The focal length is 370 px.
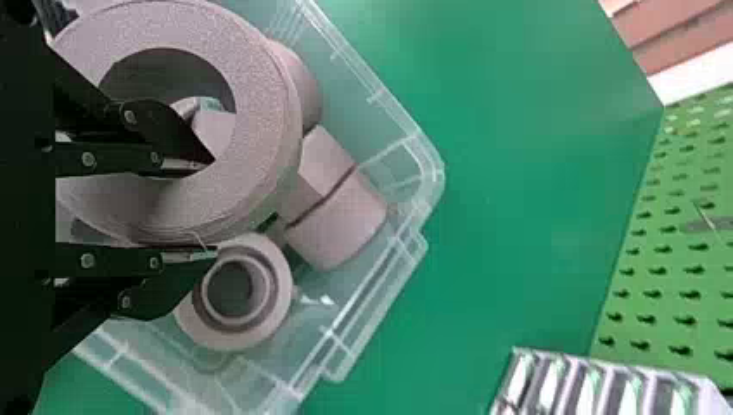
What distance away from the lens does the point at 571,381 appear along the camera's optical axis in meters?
0.44

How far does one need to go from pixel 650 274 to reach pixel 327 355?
2.120ft

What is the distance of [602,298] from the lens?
668 mm

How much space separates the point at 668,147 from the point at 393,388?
2.799 ft

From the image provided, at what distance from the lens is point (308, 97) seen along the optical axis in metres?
0.34

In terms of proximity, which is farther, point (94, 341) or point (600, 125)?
point (600, 125)

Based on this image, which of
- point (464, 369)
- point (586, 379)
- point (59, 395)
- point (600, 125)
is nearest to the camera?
point (59, 395)

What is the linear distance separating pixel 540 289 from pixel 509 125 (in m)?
0.28

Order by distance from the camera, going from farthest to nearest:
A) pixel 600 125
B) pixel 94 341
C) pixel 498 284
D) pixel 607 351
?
pixel 600 125
pixel 607 351
pixel 498 284
pixel 94 341

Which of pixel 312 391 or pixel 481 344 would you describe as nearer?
pixel 312 391

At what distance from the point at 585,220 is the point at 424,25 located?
453 millimetres

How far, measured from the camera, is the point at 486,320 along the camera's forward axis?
52.3cm

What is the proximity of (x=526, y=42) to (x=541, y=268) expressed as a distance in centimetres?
42.5

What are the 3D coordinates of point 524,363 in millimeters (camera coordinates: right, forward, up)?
(206, 489, -202)

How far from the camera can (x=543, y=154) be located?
662 mm

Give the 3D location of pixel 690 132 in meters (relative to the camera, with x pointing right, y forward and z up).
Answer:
(0.726, 0.831, 0.177)

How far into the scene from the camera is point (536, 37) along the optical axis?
0.72 metres

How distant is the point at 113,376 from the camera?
0.20 m

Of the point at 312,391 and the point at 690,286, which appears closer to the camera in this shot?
the point at 312,391

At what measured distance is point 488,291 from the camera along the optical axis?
1.758ft

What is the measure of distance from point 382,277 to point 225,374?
0.533ft

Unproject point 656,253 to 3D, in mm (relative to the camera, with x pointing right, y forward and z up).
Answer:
(520, 666, -76)

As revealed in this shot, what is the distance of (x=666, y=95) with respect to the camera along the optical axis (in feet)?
3.39
